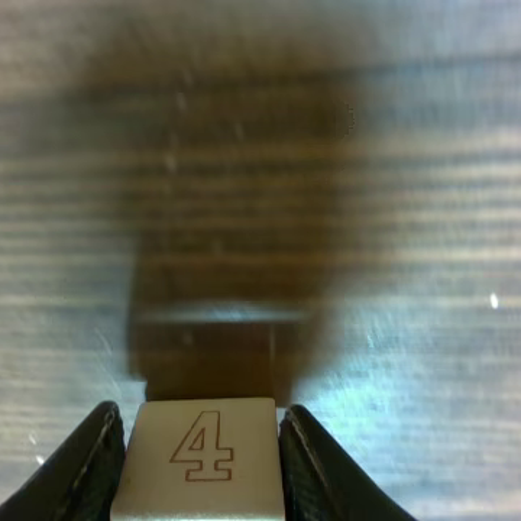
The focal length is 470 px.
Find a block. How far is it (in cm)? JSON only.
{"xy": [200, 472], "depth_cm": 8.3}
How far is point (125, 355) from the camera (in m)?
0.104
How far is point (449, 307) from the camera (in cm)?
9.0
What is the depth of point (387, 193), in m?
0.083
